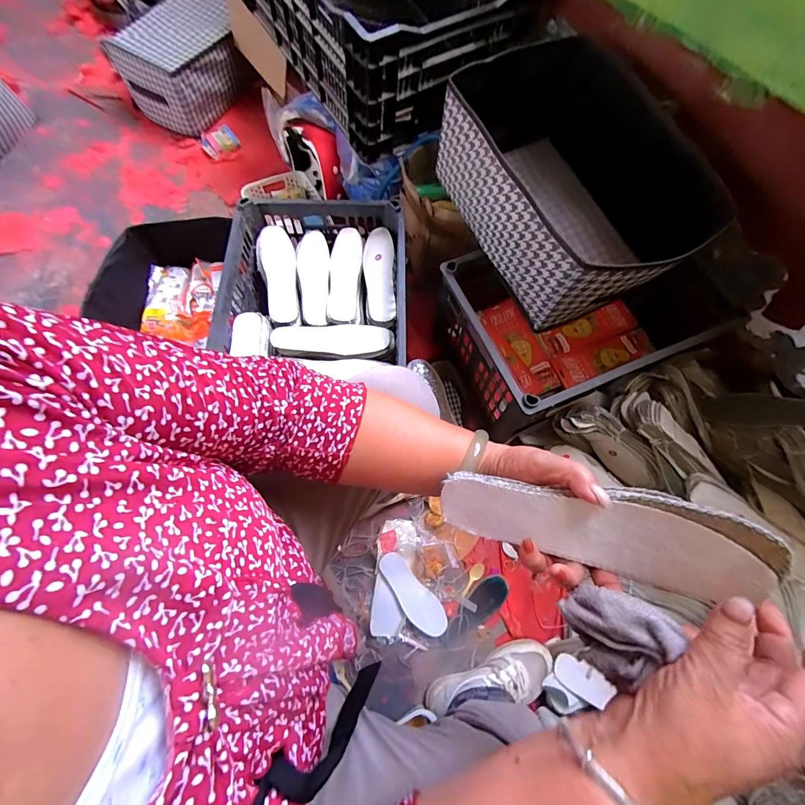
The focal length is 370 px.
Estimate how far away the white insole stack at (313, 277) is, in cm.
79.1
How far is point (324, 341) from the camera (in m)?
0.730
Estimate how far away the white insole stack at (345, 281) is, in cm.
80.3
